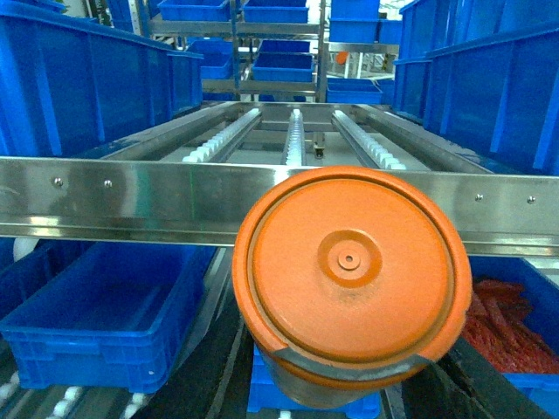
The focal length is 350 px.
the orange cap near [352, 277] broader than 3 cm yes
